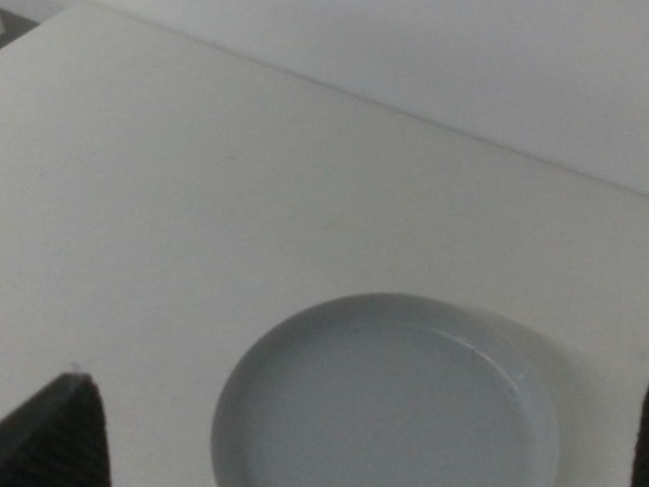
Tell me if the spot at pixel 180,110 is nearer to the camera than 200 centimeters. Yes.
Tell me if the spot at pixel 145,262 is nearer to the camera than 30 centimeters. No.
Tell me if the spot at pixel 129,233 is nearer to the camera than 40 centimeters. No.
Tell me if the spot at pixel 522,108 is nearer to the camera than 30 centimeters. No.
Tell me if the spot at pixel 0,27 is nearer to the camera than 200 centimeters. Yes.
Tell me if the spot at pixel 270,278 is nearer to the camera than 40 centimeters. No.
